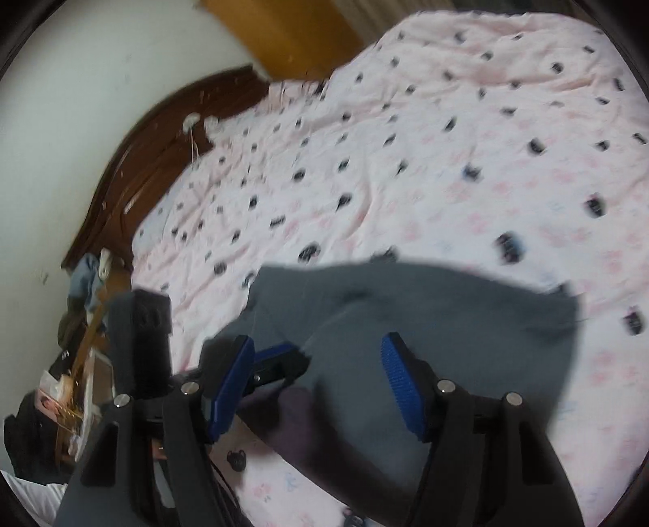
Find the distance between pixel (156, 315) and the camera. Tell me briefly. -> In camera coordinates, pixel (156, 315) has a depth of 18.3 cm.
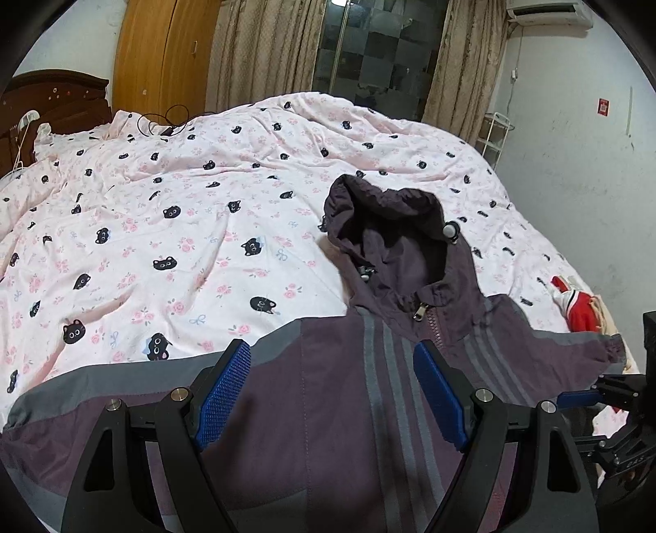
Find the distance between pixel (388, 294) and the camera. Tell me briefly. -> In camera coordinates, pixel (388, 294) has a depth of 26.8 cm.
